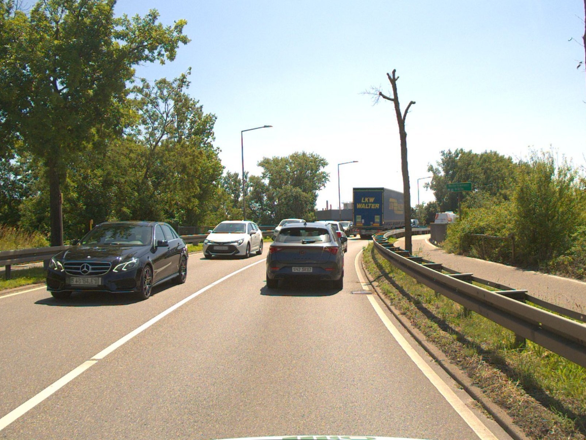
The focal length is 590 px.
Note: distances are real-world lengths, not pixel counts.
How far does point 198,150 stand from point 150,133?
275 cm

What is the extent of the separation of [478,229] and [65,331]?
1503cm

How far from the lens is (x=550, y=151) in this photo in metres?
15.0

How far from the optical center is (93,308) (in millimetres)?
10237

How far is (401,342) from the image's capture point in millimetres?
7439

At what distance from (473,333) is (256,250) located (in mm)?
18364

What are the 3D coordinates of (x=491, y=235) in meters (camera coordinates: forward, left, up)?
(18.08, -6.09, -0.44)

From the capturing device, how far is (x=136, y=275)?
443 inches

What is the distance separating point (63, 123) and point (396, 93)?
9.65 metres

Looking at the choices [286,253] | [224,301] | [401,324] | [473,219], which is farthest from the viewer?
[473,219]

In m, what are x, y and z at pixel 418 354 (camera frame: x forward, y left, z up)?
(6.74, -1.43, -1.46)

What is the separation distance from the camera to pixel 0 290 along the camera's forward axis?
477 inches

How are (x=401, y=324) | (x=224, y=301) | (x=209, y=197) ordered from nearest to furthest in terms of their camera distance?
(x=401, y=324) → (x=224, y=301) → (x=209, y=197)

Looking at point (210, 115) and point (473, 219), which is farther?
point (210, 115)

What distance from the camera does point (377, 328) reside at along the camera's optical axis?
8409 mm

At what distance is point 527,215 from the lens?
1540 cm

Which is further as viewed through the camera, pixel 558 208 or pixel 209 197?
pixel 209 197

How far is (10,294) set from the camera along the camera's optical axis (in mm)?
12067

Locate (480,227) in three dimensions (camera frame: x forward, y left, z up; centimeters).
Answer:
(1984, -631, -23)

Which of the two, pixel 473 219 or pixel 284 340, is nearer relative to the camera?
pixel 284 340

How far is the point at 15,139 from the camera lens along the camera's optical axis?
18448 millimetres

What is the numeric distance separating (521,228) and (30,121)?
13623 millimetres

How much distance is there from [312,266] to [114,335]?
512 centimetres
